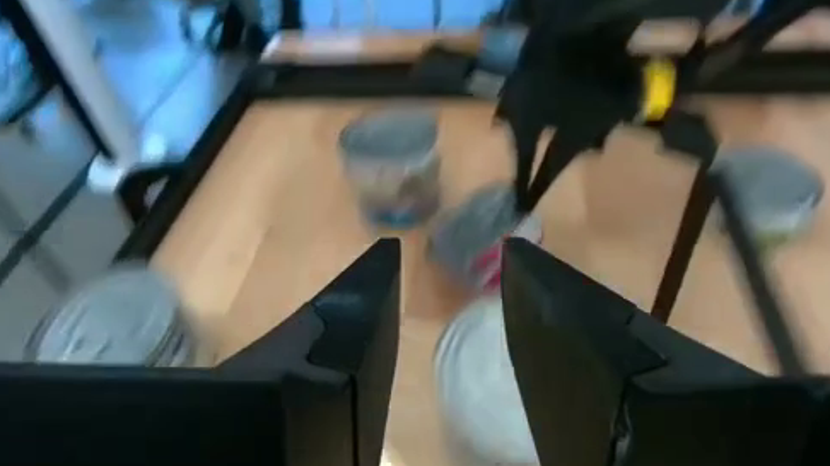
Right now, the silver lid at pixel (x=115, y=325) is 27.3 cm from the gripper tips.
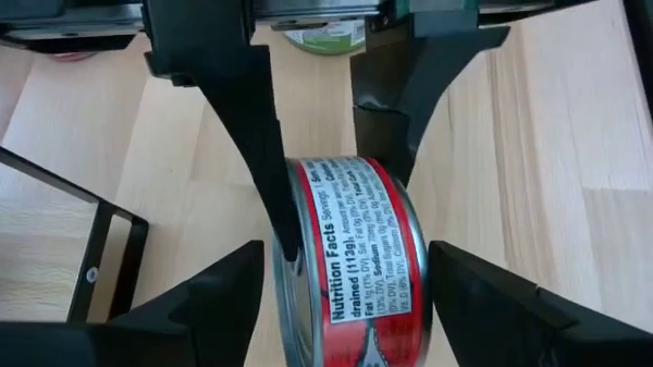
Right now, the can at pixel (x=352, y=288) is 2.1 cm from the gripper tips.
